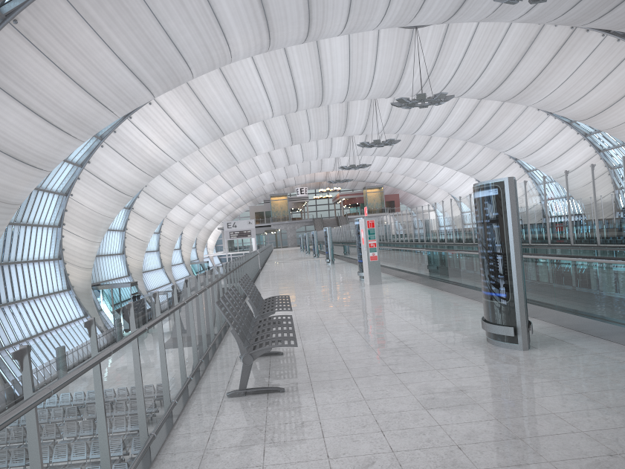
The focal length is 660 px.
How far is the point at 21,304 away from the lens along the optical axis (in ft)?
124

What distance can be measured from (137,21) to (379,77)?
23.9 m

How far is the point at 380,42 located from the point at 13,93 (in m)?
24.5

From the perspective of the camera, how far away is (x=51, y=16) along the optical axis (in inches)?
965

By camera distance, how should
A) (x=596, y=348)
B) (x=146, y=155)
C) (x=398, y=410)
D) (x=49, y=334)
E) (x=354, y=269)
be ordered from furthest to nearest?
(x=146, y=155) > (x=49, y=334) > (x=354, y=269) > (x=596, y=348) > (x=398, y=410)

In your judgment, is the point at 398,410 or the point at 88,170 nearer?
the point at 398,410

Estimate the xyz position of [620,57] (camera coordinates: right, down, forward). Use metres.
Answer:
(20.79, -11.95, 44.37)

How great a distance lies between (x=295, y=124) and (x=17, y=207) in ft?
116

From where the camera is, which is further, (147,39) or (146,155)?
(146,155)

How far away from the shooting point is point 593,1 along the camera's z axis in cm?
3130

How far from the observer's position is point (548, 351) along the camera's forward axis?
6.90m

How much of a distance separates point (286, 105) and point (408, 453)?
150 feet

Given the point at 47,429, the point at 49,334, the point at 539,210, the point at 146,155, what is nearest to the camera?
the point at 47,429

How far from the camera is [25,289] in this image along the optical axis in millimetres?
38993

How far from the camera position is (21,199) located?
31466 millimetres

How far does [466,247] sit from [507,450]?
1351cm

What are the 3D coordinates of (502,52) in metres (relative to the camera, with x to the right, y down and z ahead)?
(12.94, -12.38, 44.74)

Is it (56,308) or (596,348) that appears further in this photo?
(56,308)

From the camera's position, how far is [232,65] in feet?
139

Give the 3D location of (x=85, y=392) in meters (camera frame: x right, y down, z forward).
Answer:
(-1.19, 0.83, 3.47)

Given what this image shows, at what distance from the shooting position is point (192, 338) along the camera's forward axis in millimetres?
7508

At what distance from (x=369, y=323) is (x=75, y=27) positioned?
2024cm

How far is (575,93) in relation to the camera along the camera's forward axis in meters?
48.2
